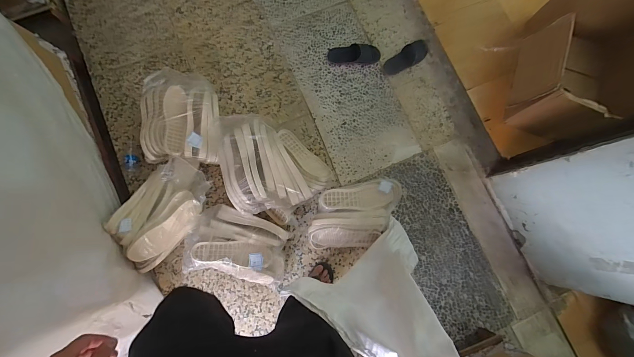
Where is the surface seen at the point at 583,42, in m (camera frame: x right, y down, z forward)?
(1.219, -0.621, 1.305)

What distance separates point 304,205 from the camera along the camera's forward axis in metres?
1.225

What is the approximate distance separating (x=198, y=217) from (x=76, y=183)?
394 millimetres

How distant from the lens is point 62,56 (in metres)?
1.140

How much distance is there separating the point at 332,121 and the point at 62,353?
3.639ft

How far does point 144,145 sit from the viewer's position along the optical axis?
1.130 metres

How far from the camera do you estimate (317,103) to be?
1296 mm

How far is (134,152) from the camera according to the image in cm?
120.5

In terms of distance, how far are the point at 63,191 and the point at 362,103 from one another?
44.08 inches

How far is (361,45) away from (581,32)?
1019 millimetres

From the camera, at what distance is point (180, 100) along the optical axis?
1180 mm

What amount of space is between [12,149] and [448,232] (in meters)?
1.464

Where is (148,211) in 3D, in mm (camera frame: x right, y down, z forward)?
(-629, 122, 1063)

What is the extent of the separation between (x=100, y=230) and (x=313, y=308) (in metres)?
0.726

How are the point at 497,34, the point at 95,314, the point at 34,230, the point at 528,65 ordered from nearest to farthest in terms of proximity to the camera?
the point at 34,230
the point at 95,314
the point at 528,65
the point at 497,34

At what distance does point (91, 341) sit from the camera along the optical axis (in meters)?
0.413

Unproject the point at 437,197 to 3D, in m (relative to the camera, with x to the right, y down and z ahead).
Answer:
(0.535, 0.085, 1.263)

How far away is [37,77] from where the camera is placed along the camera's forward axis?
880mm

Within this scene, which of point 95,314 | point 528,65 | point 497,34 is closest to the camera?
point 95,314

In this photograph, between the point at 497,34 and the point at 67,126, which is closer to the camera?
the point at 67,126

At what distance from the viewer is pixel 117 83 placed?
1284mm

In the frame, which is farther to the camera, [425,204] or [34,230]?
[425,204]
